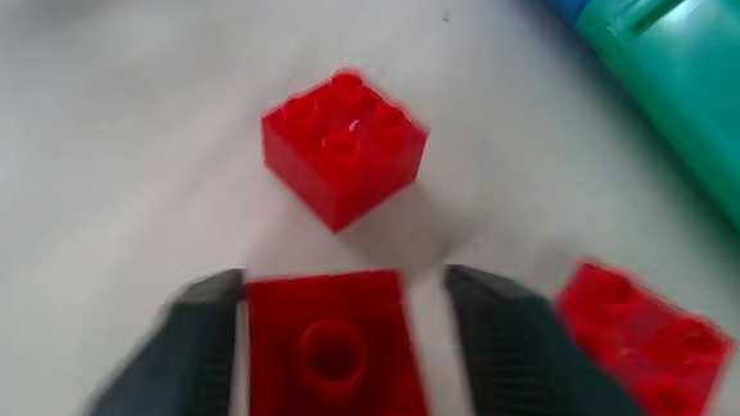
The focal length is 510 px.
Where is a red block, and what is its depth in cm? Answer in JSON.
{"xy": [342, 145], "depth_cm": 12.8}
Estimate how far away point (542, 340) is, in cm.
7.8
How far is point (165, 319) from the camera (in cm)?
8.5
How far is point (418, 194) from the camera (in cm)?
15.0
